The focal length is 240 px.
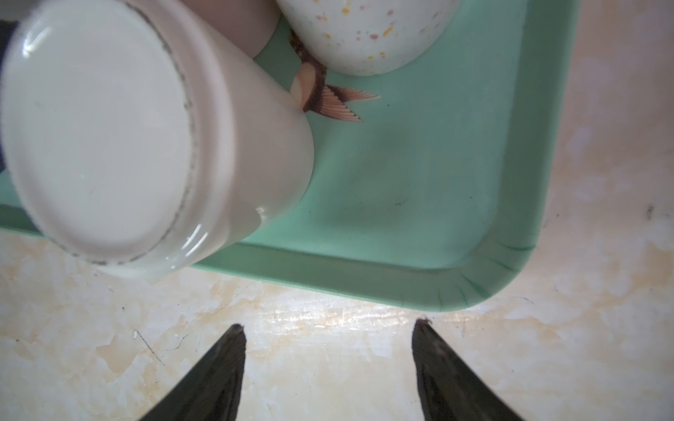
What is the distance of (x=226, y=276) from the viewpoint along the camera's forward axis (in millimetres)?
165

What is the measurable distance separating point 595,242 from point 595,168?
34mm

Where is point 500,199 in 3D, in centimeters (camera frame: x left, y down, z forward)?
(-8.8, -0.2, 12.0)

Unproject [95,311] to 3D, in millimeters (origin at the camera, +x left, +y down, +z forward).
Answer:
(193, 85, 196)

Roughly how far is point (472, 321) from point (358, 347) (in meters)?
0.068

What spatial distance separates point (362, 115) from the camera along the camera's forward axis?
0.433 ft

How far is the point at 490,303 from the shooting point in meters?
0.129

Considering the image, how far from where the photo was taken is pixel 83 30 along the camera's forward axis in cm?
5.9

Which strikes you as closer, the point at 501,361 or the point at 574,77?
the point at 574,77

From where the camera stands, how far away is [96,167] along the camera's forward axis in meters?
0.065

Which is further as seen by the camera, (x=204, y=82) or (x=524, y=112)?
(x=524, y=112)

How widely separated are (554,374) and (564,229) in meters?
0.073

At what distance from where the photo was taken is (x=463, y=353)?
0.135 m

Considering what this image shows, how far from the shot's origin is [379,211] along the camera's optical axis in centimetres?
13.5

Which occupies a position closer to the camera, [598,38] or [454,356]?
[454,356]

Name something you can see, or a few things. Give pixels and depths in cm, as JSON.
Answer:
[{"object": "tray", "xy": [437, 204], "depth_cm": 12.8}]

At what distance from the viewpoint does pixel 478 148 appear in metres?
0.121

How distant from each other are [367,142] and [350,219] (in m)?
0.042
